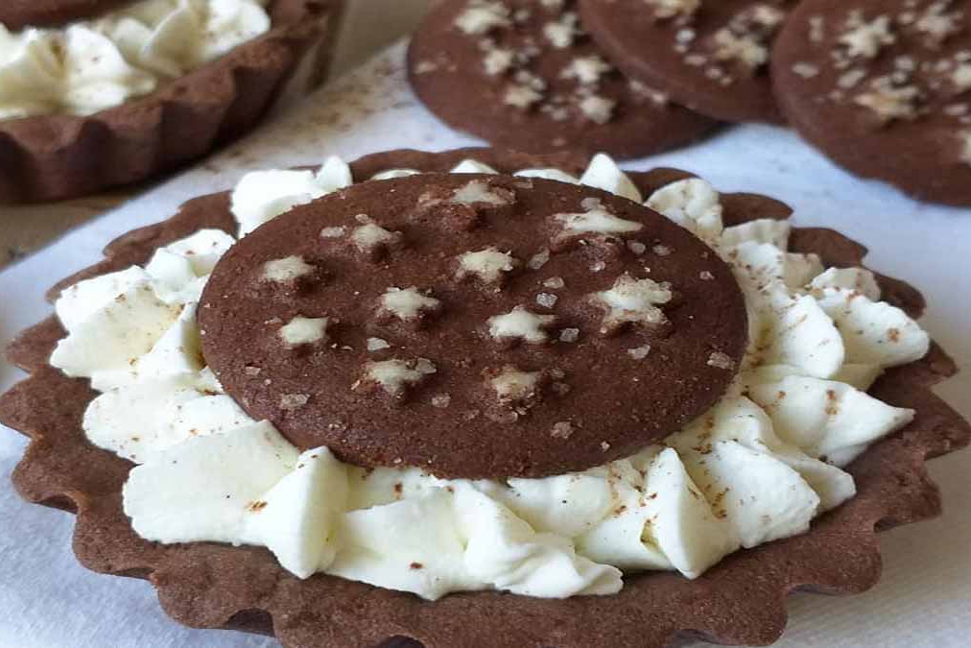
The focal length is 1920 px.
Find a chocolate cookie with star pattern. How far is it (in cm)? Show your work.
Location: (475, 326)
Edge pixels: (199, 317), (743, 331)
Span in pixels = sqrt((743 - 199)**2 + (331 - 317)**2) = 544 px
Actual span ~ 6.3 cm
Distance from the camera = focal length * actual span / span in pixels = 1920 * 6.3 / 544 = 22.2 cm
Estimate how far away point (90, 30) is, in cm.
29.0
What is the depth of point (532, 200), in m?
0.241
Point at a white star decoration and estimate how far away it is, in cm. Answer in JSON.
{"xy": [633, 302], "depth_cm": 22.3}
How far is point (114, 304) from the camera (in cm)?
23.4
